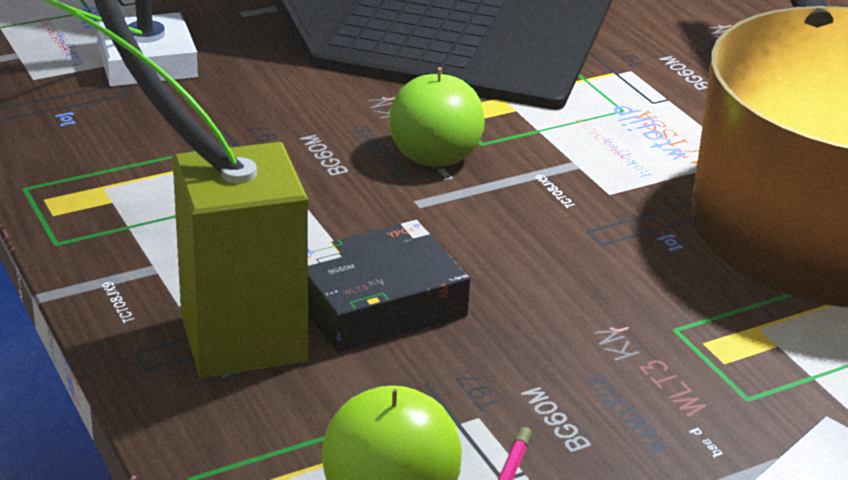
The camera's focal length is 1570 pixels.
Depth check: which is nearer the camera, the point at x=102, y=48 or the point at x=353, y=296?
The point at x=353, y=296.
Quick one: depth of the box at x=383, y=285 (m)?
0.936 metres.
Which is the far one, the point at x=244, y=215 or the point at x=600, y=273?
The point at x=600, y=273.
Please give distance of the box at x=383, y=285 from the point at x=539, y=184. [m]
0.201 metres.
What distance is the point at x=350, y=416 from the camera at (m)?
0.788 metres.
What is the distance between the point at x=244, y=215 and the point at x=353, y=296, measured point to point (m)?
0.107 metres.
